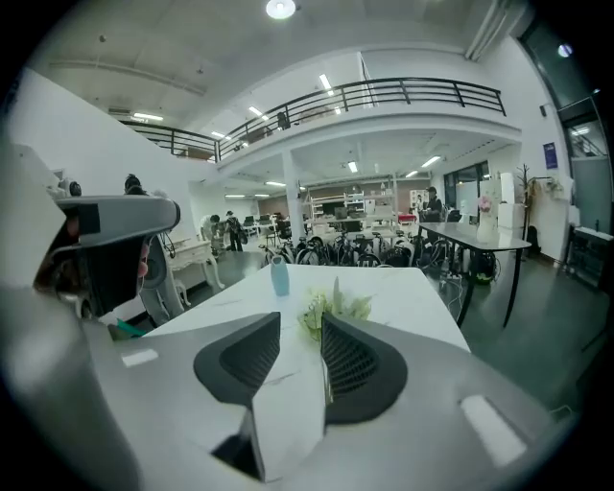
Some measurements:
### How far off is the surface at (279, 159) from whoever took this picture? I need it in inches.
132.9 inches

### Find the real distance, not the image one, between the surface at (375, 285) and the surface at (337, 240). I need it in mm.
1928 millimetres

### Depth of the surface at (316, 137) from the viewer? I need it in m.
2.504 metres

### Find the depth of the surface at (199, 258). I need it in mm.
1659 millimetres

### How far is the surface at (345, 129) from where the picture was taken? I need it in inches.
88.7 inches

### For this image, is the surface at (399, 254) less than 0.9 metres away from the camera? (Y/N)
N

